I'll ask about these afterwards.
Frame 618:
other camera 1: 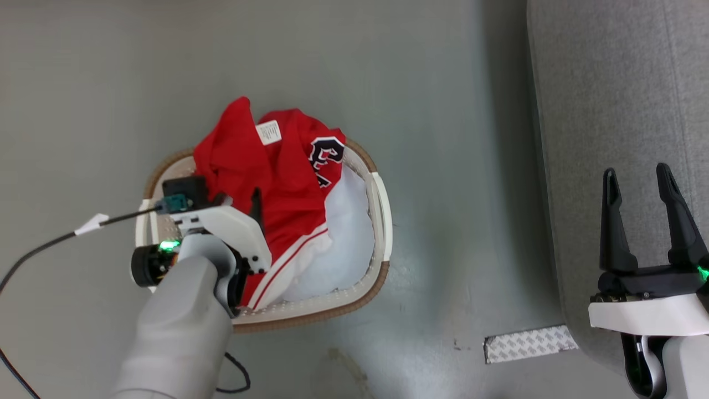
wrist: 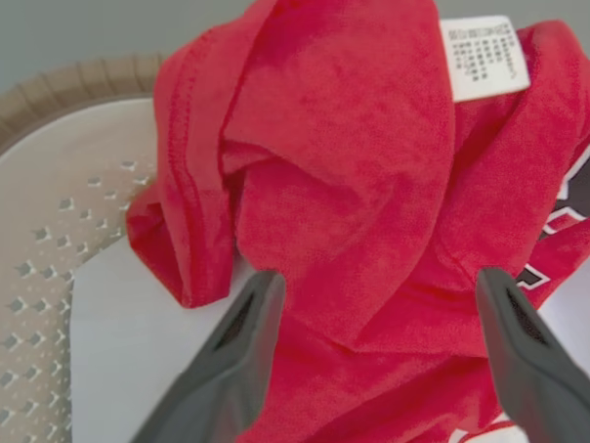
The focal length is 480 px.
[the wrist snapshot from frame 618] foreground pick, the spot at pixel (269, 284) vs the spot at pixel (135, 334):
The spot at pixel (269, 284).
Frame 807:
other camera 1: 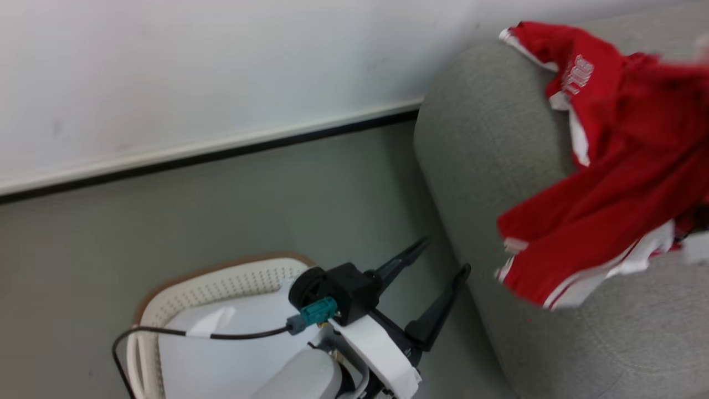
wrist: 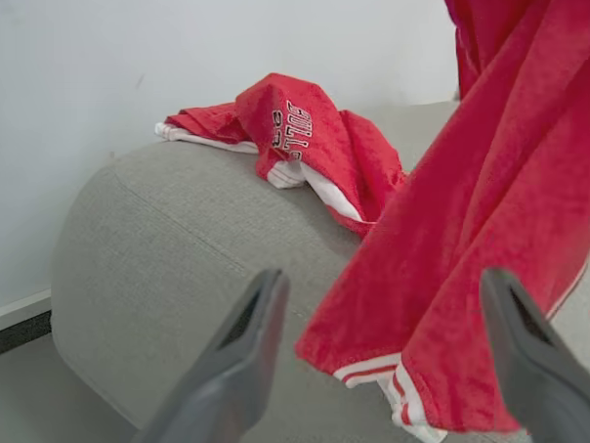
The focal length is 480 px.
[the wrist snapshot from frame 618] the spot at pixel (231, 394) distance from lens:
0.079 meters.
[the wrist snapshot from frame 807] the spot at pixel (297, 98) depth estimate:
0.470 meters.
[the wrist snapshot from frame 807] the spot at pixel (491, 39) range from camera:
0.223 meters.
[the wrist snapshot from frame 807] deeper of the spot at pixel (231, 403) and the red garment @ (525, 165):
The red garment @ (525, 165).
